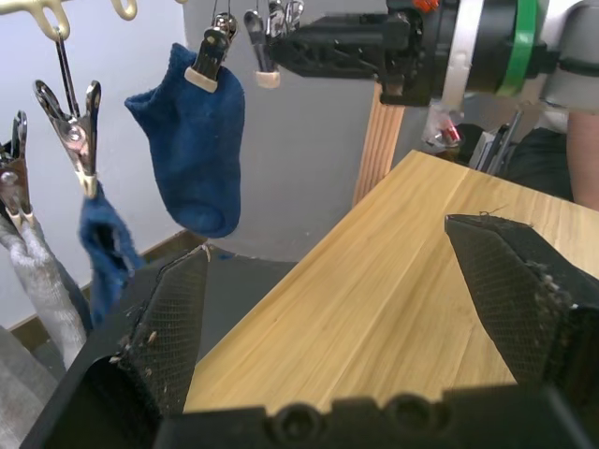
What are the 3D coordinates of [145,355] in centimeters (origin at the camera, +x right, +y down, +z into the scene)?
(-2.7, 2.3, 6.5)

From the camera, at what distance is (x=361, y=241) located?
399mm

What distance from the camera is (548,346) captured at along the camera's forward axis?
0.213 ft

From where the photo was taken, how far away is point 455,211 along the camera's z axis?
1.503 feet

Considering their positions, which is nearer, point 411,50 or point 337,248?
point 411,50

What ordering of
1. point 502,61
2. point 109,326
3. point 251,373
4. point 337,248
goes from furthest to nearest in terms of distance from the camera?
point 337,248
point 251,373
point 502,61
point 109,326

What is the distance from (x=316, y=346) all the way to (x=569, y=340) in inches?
10.16

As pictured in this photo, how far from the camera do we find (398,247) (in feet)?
1.298

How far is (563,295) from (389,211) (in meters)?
0.390

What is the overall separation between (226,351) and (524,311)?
26.2 centimetres

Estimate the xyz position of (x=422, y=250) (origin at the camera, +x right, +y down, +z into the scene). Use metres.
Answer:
(0.133, 0.028, 0.395)

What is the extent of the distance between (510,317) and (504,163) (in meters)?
1.110

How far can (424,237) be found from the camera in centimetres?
41.2

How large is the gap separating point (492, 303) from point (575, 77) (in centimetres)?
16.0

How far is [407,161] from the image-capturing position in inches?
21.96

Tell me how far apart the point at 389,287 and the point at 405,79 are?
210mm

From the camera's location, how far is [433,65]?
0.628 ft

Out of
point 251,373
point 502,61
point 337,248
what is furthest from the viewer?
point 337,248

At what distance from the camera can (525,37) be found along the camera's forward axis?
0.175m

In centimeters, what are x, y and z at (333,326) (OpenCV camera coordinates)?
(3.1, 8.9, 31.9)

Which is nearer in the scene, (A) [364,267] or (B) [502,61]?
(B) [502,61]

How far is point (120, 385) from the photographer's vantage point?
0.062 m

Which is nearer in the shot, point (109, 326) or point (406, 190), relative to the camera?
point (109, 326)
